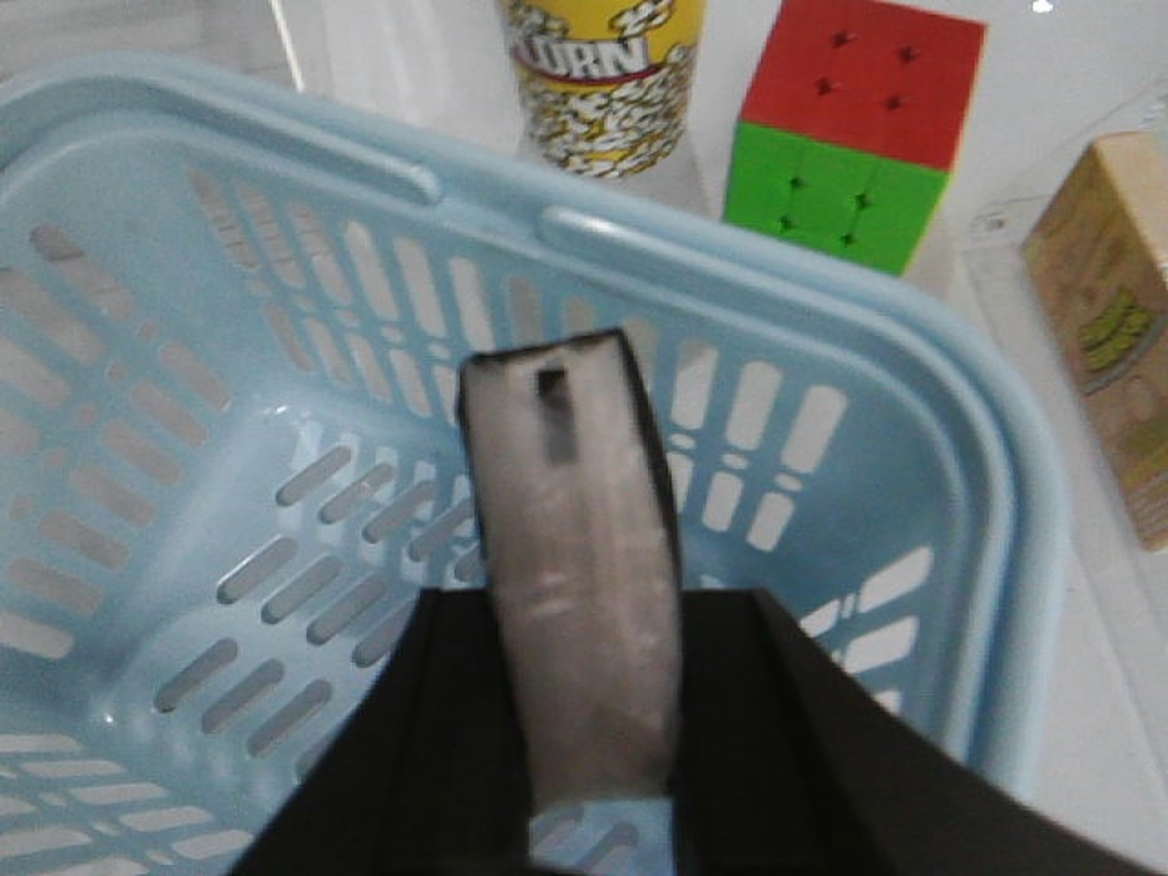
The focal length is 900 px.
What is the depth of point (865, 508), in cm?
27.6
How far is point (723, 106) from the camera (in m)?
0.49
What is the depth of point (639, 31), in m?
0.38
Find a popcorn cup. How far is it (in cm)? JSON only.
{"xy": [603, 64], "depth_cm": 38.9}
